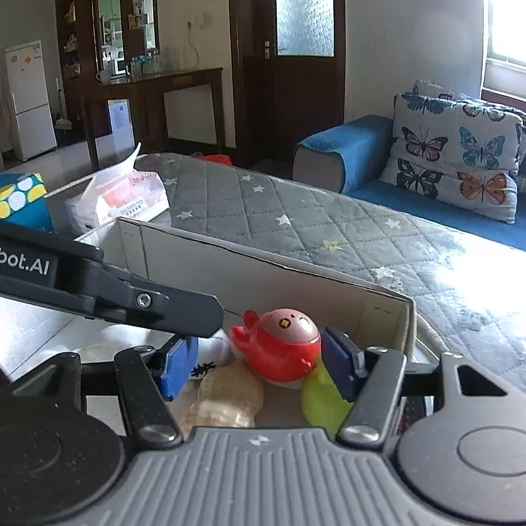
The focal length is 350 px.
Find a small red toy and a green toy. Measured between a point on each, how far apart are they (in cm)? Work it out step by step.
Small red toy: pixel (281, 344), depth ≈ 20.5 cm
Green toy: pixel (324, 408), depth ≈ 18.5 cm
Difference across the image ≈ 4.3 cm
Depth difference = 20.5 - 18.5 = 2.0 cm
Total distance = √(difference across the image² + depth difference²) = √(4.3² + 2.0²) = 4.7 cm
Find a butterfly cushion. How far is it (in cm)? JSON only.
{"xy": [453, 153], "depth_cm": 123.1}
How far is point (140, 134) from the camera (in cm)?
294.5
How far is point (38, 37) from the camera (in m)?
3.093
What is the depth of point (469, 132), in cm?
117.7
